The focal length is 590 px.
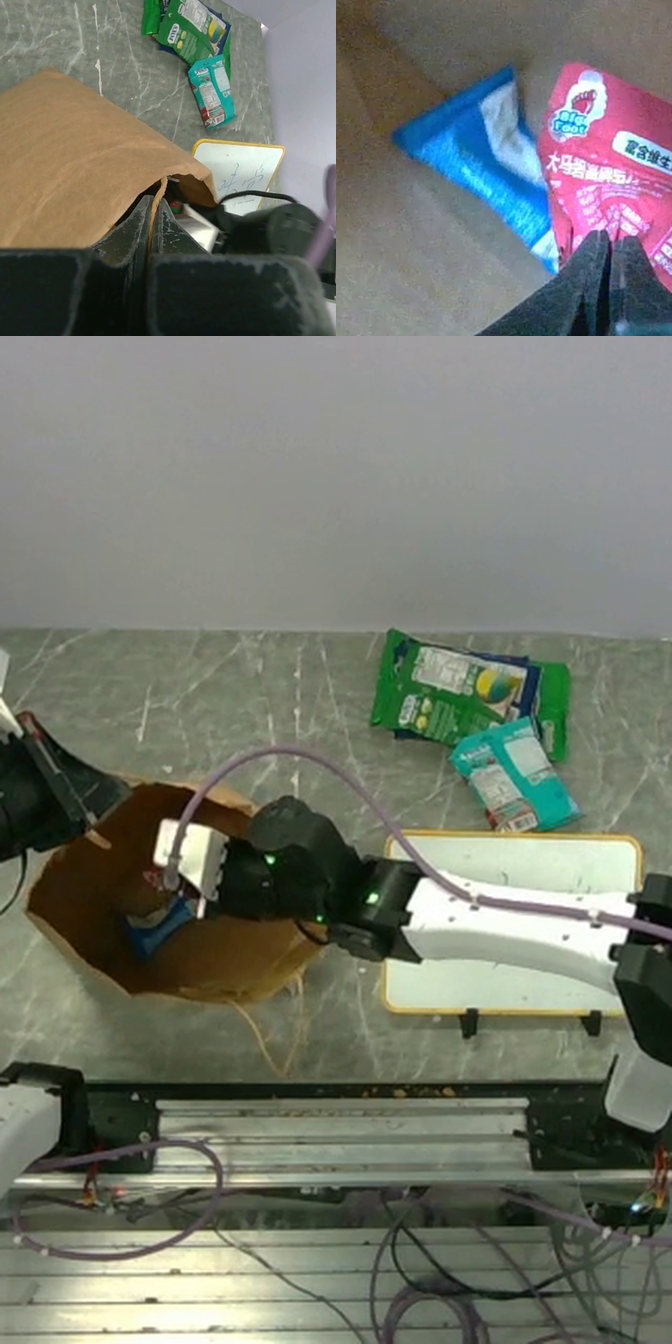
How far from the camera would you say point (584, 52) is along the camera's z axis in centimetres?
34.2

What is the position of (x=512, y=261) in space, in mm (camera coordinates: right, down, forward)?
(5, 50, 315)

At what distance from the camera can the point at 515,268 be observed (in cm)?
31.5

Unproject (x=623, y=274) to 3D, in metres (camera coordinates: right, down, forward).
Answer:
(0.022, 0.020, 0.109)

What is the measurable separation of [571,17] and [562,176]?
0.650 feet

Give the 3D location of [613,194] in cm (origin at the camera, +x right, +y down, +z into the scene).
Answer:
(3.0, 0.7, 16.0)

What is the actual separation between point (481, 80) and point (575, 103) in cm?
15.6

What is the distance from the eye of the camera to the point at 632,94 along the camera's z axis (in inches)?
6.82

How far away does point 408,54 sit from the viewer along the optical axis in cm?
33.6

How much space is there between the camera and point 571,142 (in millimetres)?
172

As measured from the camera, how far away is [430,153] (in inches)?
12.00

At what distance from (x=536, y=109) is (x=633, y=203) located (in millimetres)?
185

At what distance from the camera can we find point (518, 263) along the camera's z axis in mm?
316

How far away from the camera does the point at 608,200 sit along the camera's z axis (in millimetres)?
159

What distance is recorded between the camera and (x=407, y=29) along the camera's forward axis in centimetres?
33.8
